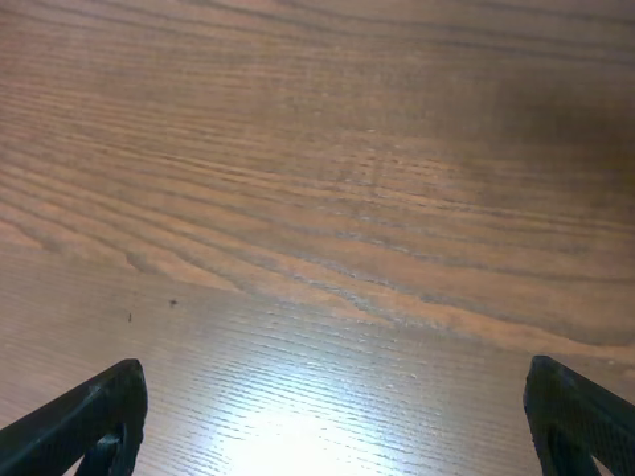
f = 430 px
Question: the spot at pixel <495, 168> vs the spot at pixel <39, 120>, which is further away
Answer: spot at pixel <39, 120>

Question: Distance of the spot at pixel <74, 45> from the lens (inches)? Round it. Leave out the unit.
Answer: 15

Question: Can you tell me which is farther away, the spot at pixel <597, 142> or the spot at pixel <139, 136>?
Answer: spot at pixel <139, 136>

Question: how far away is the spot at pixel <291, 321> from the camera in this shot
Answer in inches. Round it. Leave out the unit.
Answer: 12

Question: what is distance of the spot at pixel <335, 114> to the camera
Answer in inches. Round it. Leave out the unit.
Answer: 12

Question: Find the distance between the spot at pixel <139, 136> and the spot at pixel <39, 120>. Answer in inches. Round it. Leave out the unit.
Answer: 4

